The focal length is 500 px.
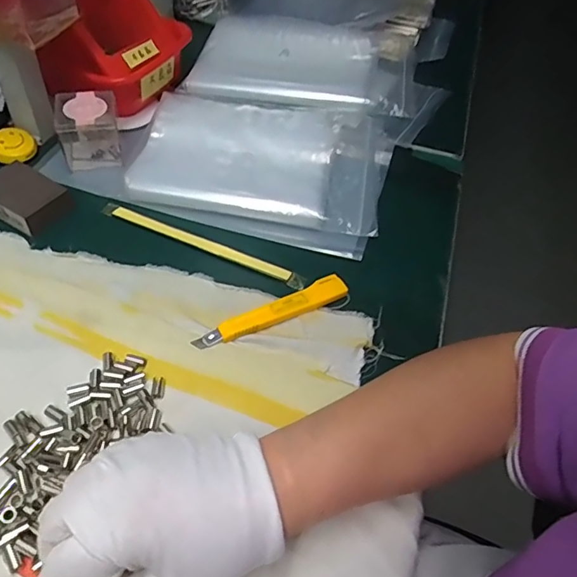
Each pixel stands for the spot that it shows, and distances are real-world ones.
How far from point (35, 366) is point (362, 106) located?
427mm

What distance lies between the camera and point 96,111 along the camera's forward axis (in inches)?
18.73

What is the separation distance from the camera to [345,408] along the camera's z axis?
30.3cm

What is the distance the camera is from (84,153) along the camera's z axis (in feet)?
1.683

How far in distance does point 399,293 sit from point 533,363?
0.133 m

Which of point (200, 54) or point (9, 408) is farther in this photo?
point (200, 54)

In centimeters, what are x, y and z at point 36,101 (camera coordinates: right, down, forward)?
(-25.3, -18.8, 49.5)

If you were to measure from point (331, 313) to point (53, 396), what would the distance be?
0.704ft

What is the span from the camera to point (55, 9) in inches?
16.48

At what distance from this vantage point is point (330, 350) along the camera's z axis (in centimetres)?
38.2

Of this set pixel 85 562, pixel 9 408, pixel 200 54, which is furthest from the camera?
pixel 200 54

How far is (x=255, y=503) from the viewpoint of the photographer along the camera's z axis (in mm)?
243

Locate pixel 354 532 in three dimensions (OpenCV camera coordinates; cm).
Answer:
(3.9, 14.7, 30.5)

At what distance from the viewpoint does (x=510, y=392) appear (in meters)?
0.313

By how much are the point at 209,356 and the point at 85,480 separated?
142mm

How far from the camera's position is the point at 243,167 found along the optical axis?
0.496 meters

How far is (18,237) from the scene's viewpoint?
438 millimetres

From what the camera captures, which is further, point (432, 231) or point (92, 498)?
point (432, 231)

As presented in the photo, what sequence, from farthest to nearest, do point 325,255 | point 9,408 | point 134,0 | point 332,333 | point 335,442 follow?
point 134,0, point 325,255, point 332,333, point 9,408, point 335,442

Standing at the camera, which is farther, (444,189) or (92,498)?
(444,189)

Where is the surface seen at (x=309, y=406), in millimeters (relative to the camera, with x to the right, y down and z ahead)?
(15, 84, 360)

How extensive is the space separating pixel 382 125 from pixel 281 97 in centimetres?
11.9

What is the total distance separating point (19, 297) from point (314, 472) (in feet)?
0.892
